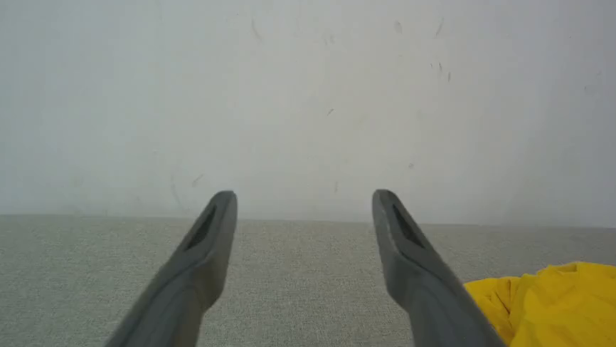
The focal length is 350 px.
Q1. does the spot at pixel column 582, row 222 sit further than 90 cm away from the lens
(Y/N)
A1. N

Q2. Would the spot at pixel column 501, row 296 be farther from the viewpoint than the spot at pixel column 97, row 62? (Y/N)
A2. N

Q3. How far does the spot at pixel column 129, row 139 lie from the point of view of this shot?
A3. 52 cm

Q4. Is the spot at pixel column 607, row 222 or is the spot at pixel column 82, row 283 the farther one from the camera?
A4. the spot at pixel column 607, row 222

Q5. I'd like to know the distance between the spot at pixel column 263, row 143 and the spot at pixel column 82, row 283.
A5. 30 cm

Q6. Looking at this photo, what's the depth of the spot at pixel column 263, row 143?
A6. 55 cm

